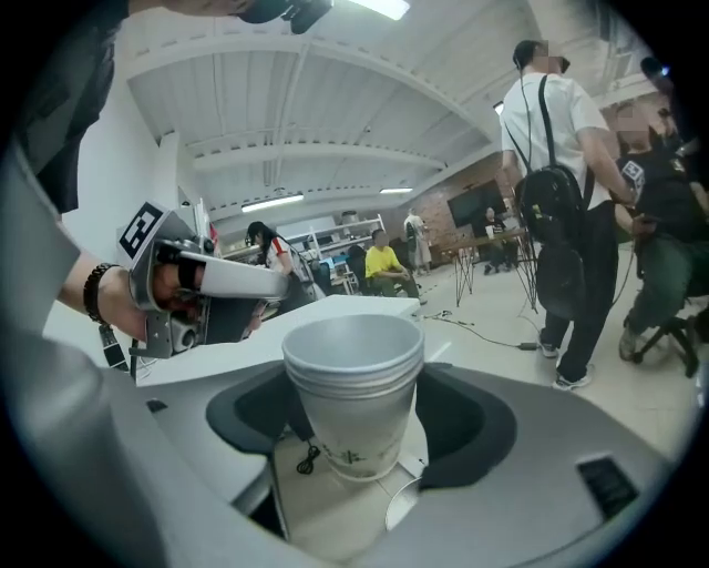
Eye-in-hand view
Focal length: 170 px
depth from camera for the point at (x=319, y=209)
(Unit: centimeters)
417.5 cm.
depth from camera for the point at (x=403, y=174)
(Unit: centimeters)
413.4 cm.
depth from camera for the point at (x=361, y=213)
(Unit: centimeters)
465.6 cm.
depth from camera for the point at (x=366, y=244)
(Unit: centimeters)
456.0 cm.
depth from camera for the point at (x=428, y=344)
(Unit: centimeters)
140.1 cm.
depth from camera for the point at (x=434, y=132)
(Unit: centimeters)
244.5 cm.
